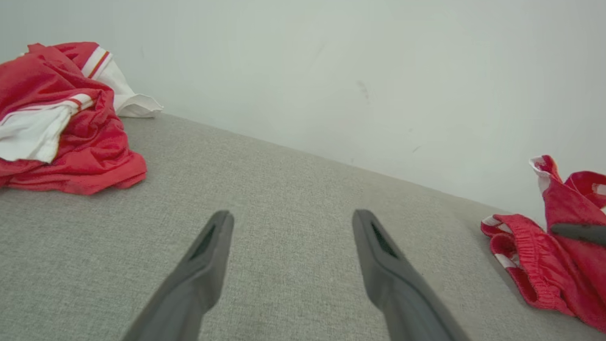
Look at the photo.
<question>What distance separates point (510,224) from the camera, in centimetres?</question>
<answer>I'd estimate 31 cm.</answer>
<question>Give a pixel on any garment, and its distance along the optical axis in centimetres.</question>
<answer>(572,274), 27 cm</answer>
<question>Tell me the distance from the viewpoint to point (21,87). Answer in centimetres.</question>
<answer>22 cm.</answer>
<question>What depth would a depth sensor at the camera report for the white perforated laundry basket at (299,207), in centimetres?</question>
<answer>This image doesn't seem to have a white perforated laundry basket in it.</answer>
